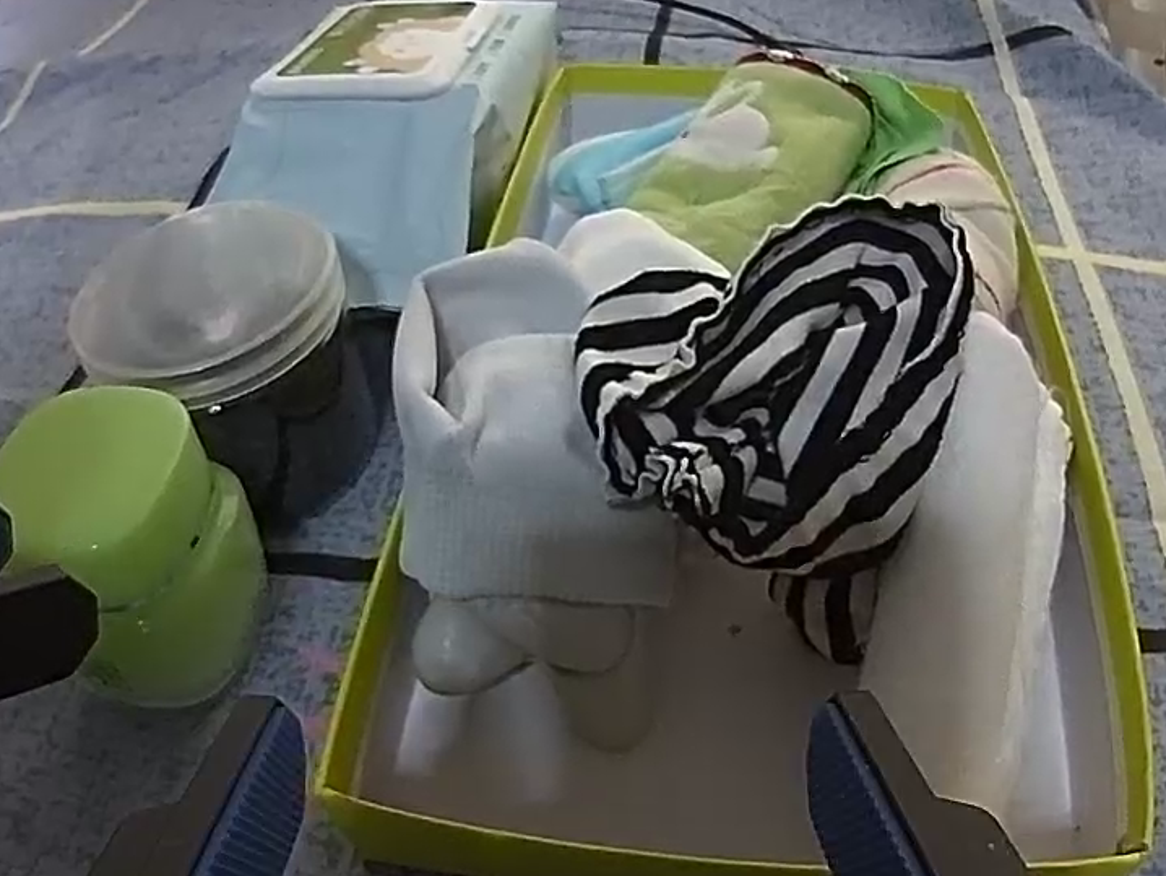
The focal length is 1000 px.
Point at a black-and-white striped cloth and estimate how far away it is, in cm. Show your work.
Location: (773, 400)
Edge pixels: (584, 323), (936, 452)
Apparent size = √((936 - 584)² + (452 - 323)²) = 375 px
Physical size ≈ 7.0 cm
Distance from the camera = focal length × physical size / apparent size = 1000 × 7.0 / 375 = 18.7 cm
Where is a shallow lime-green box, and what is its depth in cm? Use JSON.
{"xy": [375, 767], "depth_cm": 19.2}
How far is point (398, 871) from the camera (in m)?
0.187
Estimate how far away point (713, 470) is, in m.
0.173
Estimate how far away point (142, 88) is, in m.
0.447
